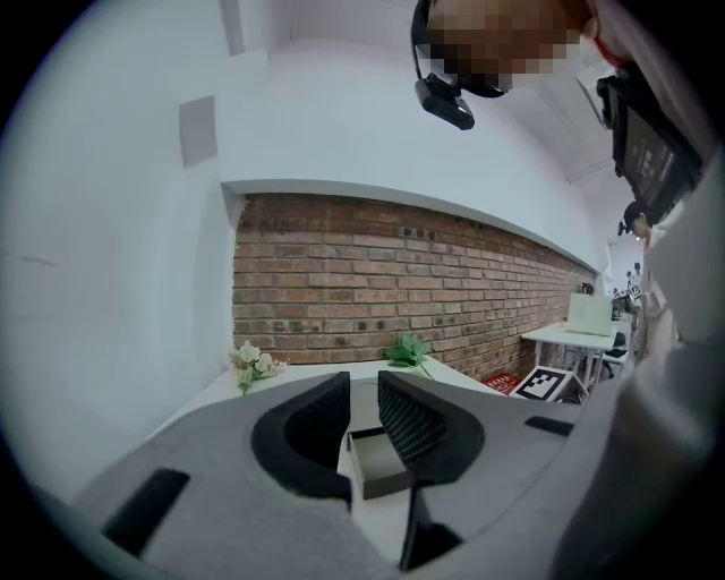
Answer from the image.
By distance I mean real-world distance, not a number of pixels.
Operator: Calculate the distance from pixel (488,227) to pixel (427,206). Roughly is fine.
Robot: 52 cm
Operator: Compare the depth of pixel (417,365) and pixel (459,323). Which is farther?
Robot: pixel (459,323)
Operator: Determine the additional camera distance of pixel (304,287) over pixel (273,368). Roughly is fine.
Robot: 14 cm
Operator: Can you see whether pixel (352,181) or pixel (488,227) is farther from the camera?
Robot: pixel (488,227)
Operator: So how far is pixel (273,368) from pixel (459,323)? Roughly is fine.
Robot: 83 cm
